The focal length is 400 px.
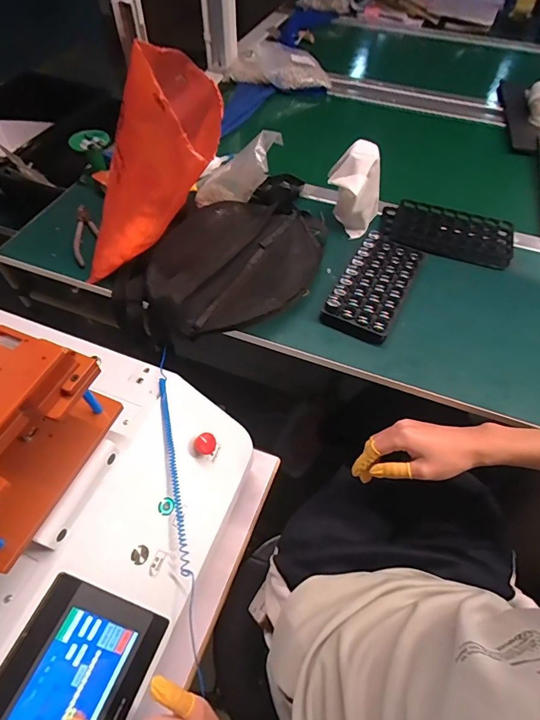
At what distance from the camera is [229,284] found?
0.60 meters

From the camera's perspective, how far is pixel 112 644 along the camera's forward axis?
1.426 feet

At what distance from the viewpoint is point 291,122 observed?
43.02 inches

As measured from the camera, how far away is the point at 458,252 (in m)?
0.67

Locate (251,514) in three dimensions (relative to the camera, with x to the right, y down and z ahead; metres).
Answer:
(-0.031, 0.256, 0.663)

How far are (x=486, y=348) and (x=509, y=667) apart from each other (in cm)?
39.3

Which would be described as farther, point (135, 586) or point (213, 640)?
point (213, 640)

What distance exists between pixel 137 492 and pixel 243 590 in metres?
0.29

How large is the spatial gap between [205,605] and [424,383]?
1.433 feet

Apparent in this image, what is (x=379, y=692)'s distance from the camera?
1.099ft

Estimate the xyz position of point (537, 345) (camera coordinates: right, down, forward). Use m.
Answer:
(0.369, -0.020, 0.552)

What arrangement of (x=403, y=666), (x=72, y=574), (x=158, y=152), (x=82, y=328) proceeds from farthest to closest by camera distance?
(x=82, y=328), (x=158, y=152), (x=72, y=574), (x=403, y=666)

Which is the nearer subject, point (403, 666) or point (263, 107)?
point (403, 666)

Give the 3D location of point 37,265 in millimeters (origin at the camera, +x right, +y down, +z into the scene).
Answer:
(-369, -150, 635)

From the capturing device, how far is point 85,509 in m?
0.45

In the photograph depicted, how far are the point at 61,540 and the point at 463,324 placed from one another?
22.72 inches

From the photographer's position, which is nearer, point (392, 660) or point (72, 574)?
point (392, 660)

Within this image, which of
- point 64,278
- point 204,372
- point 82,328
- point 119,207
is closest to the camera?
point 119,207

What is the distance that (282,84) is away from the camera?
99.2 centimetres

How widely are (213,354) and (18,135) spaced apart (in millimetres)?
972

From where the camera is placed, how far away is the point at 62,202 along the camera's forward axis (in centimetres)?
73.9

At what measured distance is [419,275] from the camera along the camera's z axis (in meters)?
0.62

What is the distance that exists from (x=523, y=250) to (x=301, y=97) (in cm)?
68.5
